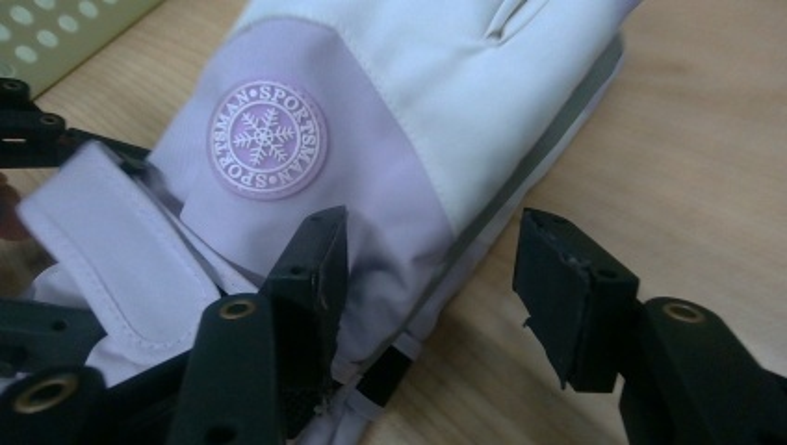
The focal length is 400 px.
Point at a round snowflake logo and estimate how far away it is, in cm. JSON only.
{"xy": [266, 143], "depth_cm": 9.2}
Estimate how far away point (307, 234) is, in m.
0.086
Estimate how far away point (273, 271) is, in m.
0.073
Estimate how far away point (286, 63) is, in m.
0.091
